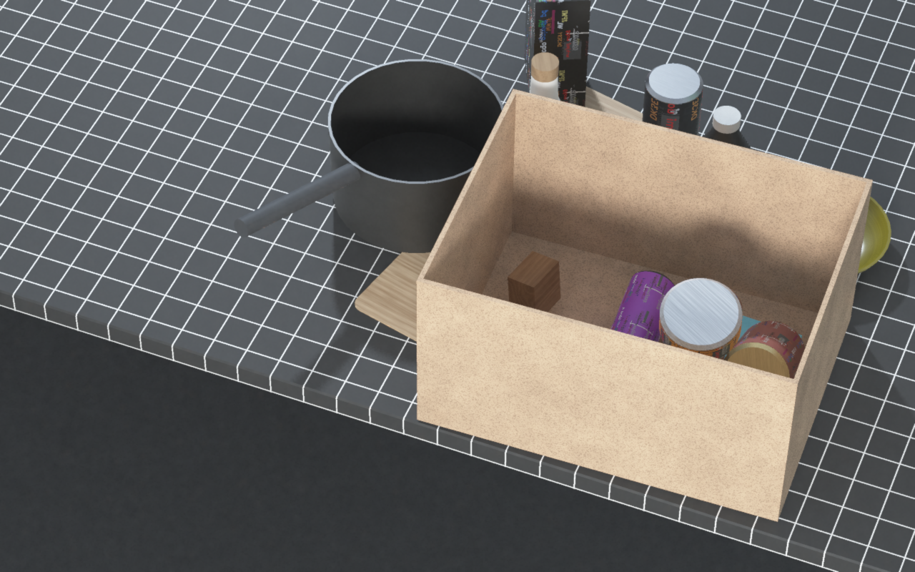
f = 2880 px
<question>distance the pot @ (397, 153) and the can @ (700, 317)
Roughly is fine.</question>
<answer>The vector from the pot @ (397, 153) to the can @ (700, 317) has a length of 0.5m.</answer>
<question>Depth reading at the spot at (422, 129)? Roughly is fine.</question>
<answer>The spot at (422, 129) lies at roughly 3.4m from the camera.</answer>
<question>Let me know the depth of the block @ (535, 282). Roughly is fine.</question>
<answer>The z-distance from the camera to the block @ (535, 282) is 3.1m.</answer>
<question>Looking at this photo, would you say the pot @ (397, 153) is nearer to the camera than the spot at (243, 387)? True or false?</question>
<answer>true</answer>
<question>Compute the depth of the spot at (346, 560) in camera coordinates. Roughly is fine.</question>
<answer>From the look of it, the spot at (346, 560) is 3.7m from the camera.</answer>
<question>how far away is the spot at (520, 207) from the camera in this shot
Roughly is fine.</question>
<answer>The depth at the spot at (520, 207) is 3.2m.</answer>
